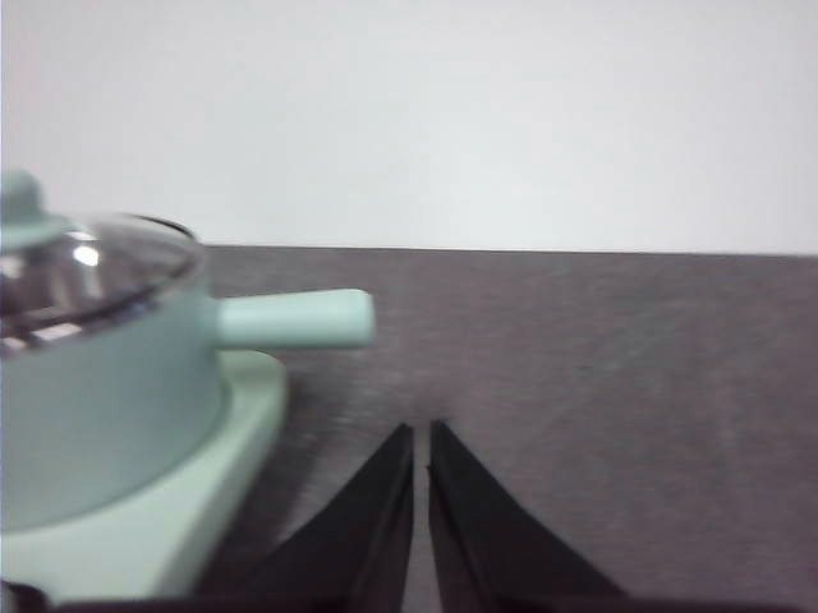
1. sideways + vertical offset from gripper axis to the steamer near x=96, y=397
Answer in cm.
It's 13.4 centimeters left and 5.0 centimeters down in the gripper's frame.
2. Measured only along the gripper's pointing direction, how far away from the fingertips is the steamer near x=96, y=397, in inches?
Approx. 4.2 inches.
